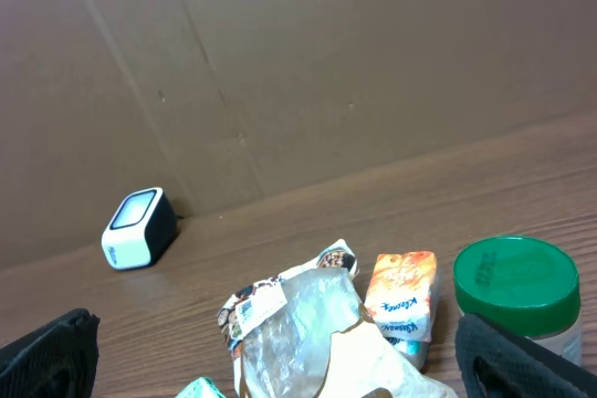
- Tool tip moves 230 mm along its heading. Still short of the jar afterwards?
= No
- Does the jar lie on the left-hand or right-hand side of the gripper?
= right
